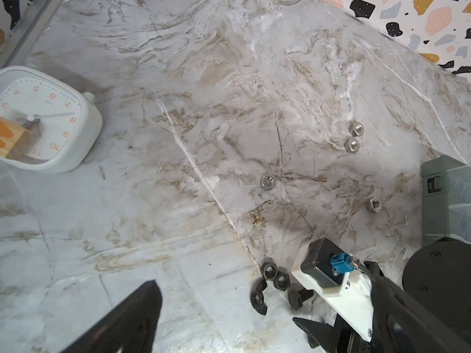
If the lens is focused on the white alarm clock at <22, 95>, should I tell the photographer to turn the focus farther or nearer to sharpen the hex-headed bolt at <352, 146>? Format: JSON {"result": "farther"}
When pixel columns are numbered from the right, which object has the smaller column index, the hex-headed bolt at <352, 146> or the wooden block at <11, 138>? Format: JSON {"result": "the hex-headed bolt"}
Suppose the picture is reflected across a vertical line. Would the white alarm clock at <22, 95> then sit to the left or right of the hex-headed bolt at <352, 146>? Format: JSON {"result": "right"}
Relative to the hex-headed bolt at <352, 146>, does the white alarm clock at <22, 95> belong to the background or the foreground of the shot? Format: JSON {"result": "the foreground"}
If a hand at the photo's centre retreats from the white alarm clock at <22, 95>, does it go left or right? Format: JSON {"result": "right"}
